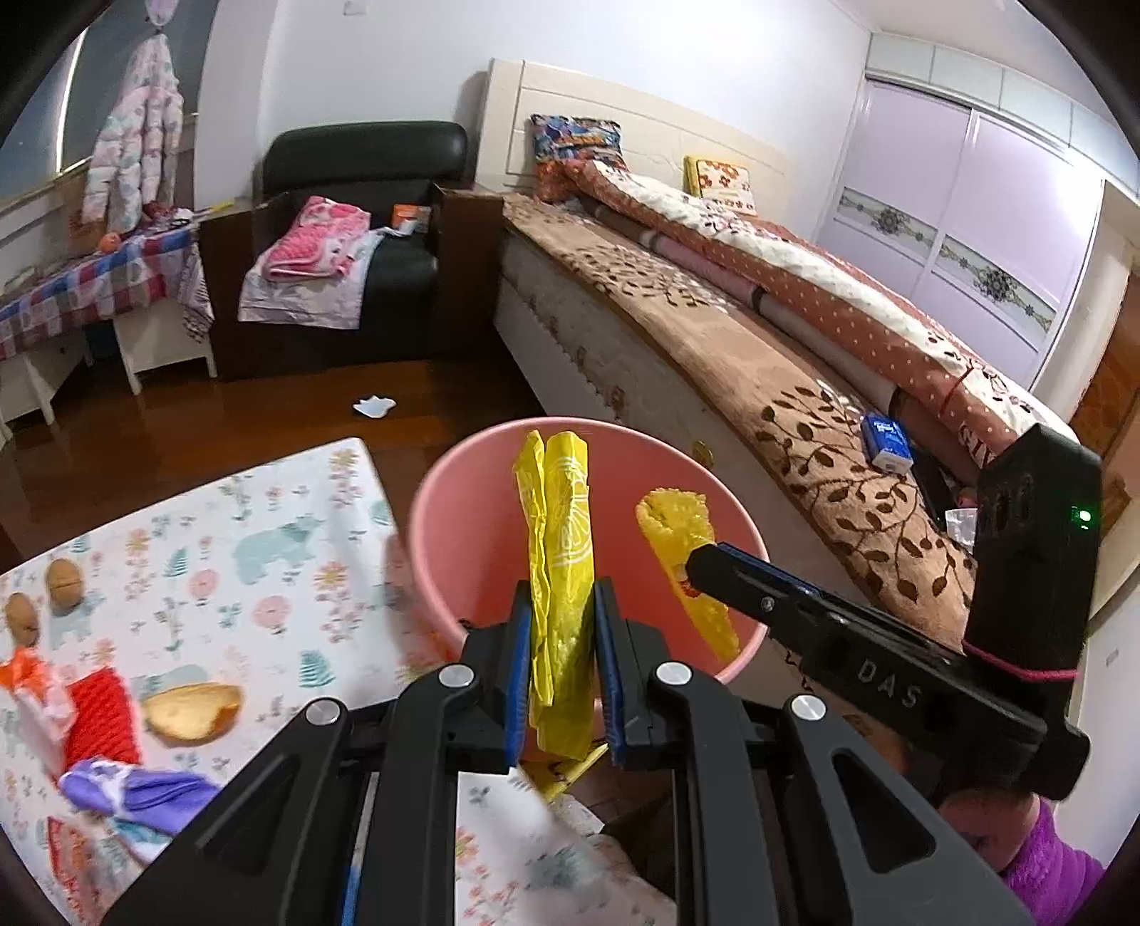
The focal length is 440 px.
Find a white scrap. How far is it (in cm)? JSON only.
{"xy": [372, 405], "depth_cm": 111.2}
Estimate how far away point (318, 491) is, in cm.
27.1
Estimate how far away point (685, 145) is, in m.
1.565
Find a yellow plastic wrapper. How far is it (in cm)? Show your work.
Position in the image: (558, 541)
Edge pixels: (532, 600), (590, 597)
Apparent size = √((590 − 532)² + (600 − 597)²) = 58 px
True size ≈ 1.5 cm
Depth = focal length × true size / apparent size = 440 × 1.5 / 58 = 11.4 cm
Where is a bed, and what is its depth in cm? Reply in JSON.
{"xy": [712, 334], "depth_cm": 61.0}
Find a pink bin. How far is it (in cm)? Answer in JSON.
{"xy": [455, 541], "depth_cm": 29.1}
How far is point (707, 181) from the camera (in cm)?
162.3
